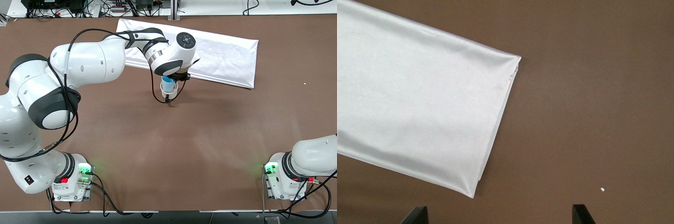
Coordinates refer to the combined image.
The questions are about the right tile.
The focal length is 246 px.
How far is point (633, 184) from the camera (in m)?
0.599
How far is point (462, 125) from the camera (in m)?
0.576
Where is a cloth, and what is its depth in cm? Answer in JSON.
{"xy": [402, 119], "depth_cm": 57.1}
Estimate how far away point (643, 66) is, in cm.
58.8
